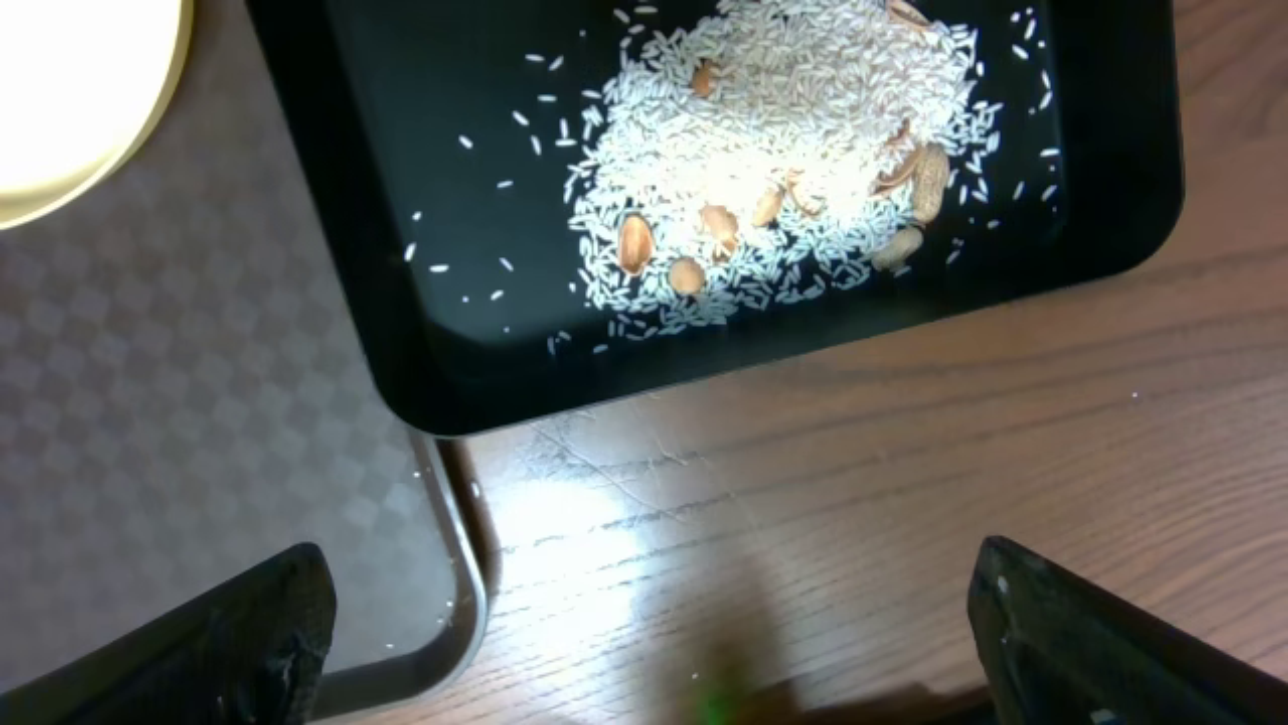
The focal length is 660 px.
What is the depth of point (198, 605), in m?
0.075
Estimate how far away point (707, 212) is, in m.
0.243
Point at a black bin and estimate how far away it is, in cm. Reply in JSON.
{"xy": [403, 240], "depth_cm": 24.2}
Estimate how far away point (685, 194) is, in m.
0.241
